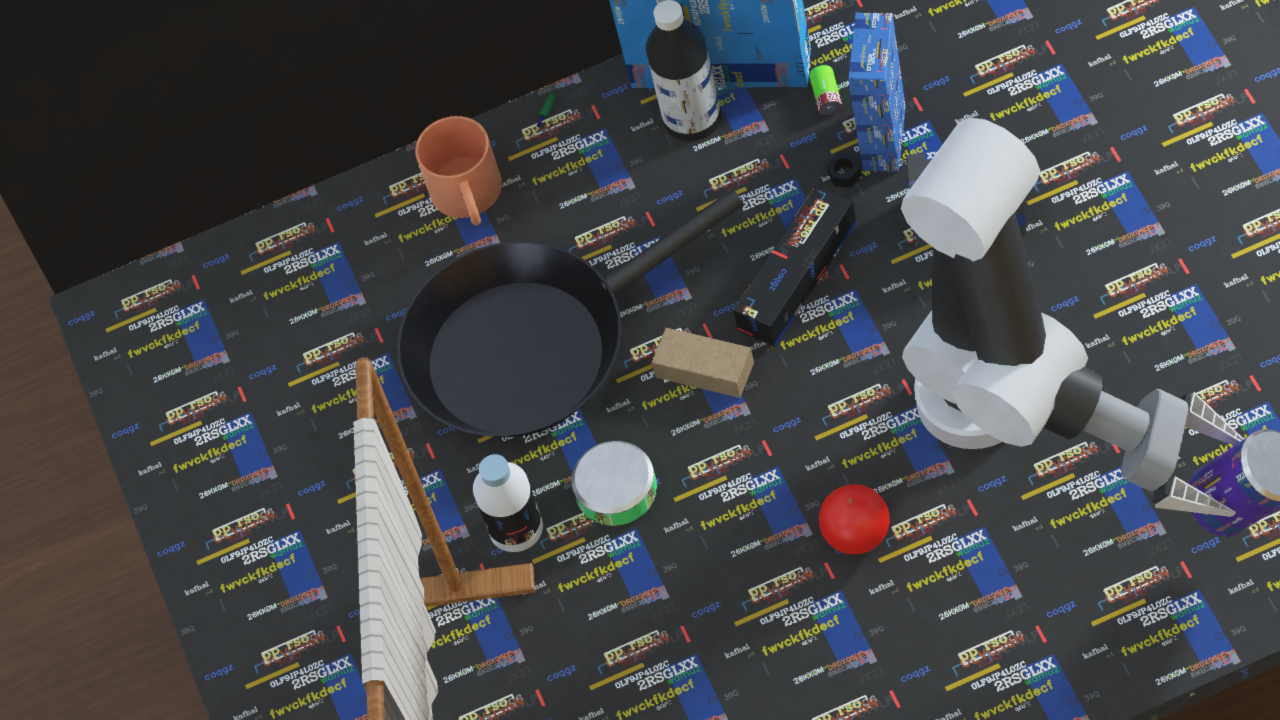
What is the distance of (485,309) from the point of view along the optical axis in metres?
3.777

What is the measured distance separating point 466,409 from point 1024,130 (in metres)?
0.674

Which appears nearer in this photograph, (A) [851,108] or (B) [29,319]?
(A) [851,108]

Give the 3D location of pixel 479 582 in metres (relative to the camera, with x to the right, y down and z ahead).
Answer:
(-0.164, 0.228, 3.598)

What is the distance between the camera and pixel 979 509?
3571mm

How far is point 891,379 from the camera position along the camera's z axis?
12.021 feet

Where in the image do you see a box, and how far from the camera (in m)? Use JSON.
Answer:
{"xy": [877, 91], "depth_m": 3.669}

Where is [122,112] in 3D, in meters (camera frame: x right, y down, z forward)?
(-0.581, -0.278, 3.951)

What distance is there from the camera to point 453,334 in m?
3.767

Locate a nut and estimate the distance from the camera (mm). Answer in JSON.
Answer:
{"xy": [847, 177], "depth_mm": 3781}

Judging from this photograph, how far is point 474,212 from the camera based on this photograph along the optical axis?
3782 mm

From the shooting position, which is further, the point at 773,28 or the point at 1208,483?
the point at 773,28

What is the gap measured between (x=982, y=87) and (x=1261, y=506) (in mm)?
672

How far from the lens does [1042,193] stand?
3754mm

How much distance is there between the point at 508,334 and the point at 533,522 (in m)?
0.251

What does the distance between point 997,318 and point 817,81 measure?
0.621 meters

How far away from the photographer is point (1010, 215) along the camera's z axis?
3.264m

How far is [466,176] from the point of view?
3.784m

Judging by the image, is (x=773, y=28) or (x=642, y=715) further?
(x=773, y=28)
